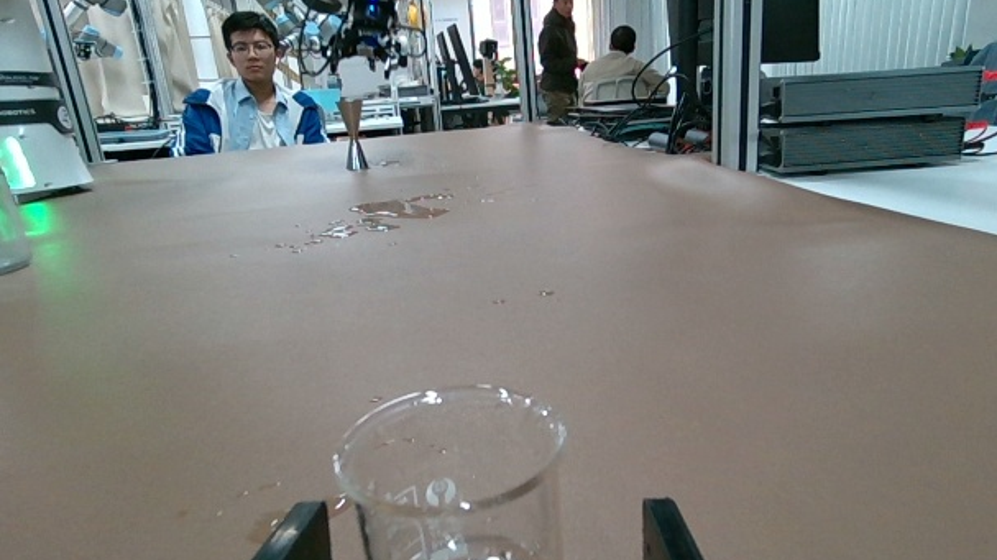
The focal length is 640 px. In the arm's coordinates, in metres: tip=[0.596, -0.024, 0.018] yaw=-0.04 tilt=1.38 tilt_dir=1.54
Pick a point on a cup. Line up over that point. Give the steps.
Cup: at (447, 470)
Where the gripper would land: (488, 514)
Gap right in the image ~ -0.008 m
Gap up in the image ~ -0.012 m (measured parallel to the ground, though from here the point appears above the landing spot)
Image right, in the arm's axes = (cos(yaw), sin(yaw)) = (cos(-0.04), sin(-0.04)) = (0.999, -0.040)
Image up, in the arm's axes = (-sin(yaw), cos(yaw)) = (0.040, 0.999)
Move = gap right * image right + gap up * image up = -0.008 * (0.999, -0.040) + (-0.012) * (0.040, 0.999) = (-0.008, -0.012) m
Target = tip + move = (0.596, -0.024) + (-0.008, -0.012) = (0.588, -0.036) m
Length of the move = sqrt((-0.008)**2 + (-0.012)**2) = 0.014 m
Lined up already (within 0.02 m)? 0.014 < 0.02, so yes
